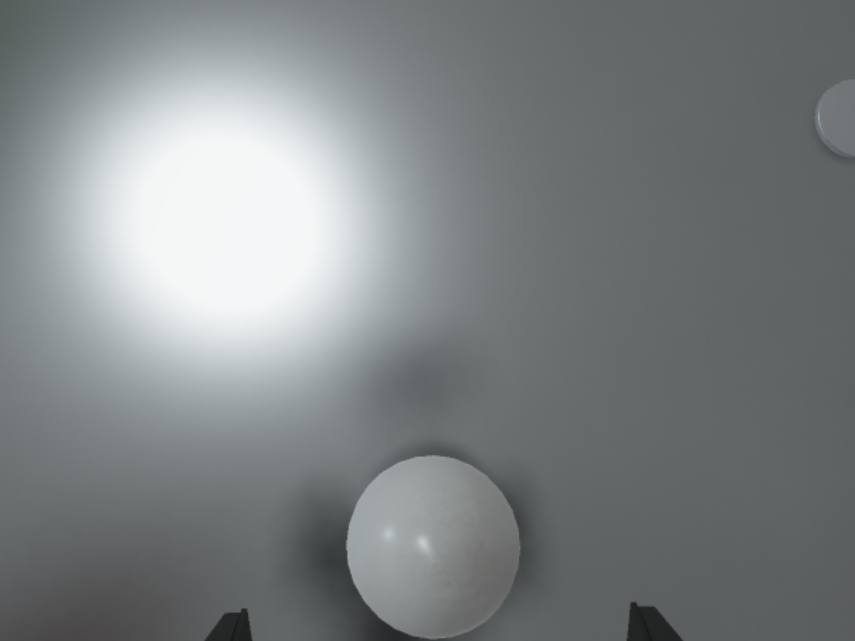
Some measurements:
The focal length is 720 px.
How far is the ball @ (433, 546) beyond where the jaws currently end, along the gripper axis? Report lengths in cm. 2.8 cm
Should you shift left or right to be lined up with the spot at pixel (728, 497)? right
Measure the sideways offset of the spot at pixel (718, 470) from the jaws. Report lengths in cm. right by 7.5 cm
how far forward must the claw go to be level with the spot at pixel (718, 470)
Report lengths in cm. 6.9 cm
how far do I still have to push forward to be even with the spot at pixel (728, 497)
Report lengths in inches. 2.6 in
